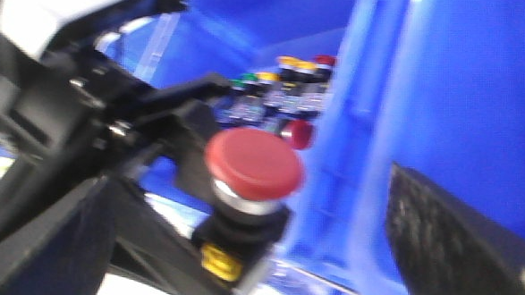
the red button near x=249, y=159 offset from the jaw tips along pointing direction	4 cm
